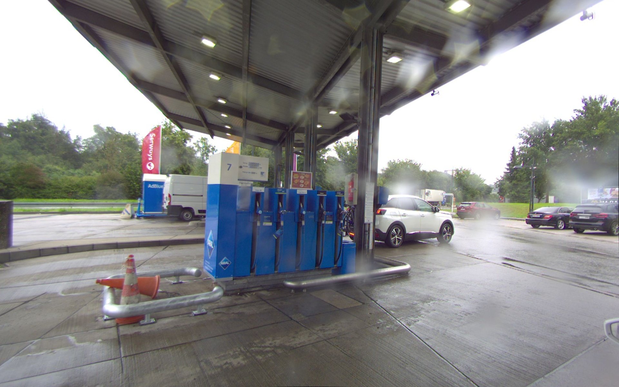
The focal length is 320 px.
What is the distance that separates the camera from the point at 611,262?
7803 millimetres

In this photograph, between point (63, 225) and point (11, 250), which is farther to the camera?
point (63, 225)

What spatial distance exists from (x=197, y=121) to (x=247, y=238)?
1769 centimetres

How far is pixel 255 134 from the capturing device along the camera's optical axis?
22646mm

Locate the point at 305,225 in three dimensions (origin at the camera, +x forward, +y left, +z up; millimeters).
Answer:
(5409, 102, -486)

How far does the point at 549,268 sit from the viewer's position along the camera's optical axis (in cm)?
689

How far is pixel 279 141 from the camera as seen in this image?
76.3 feet

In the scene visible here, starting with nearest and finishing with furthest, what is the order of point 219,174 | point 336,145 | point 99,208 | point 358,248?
point 219,174
point 358,248
point 99,208
point 336,145

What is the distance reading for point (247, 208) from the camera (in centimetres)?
484

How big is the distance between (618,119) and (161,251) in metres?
56.3

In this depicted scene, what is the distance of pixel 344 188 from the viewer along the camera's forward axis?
6330mm

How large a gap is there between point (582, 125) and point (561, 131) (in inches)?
93.0

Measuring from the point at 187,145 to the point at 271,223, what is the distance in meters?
40.9

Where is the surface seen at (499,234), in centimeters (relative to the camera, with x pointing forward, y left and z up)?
(1306, -770, -153)

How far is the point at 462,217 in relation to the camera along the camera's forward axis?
90.9ft

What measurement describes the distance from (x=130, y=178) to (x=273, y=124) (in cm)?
2949

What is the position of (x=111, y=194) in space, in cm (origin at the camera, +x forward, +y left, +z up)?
(3771, 2386, 18)

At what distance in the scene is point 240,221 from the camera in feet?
15.6

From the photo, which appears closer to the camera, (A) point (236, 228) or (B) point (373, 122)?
(A) point (236, 228)

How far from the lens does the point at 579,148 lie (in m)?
43.1

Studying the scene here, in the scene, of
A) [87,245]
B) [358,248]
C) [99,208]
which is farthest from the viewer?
[99,208]

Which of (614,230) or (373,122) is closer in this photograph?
(373,122)

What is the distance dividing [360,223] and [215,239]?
3.06 meters
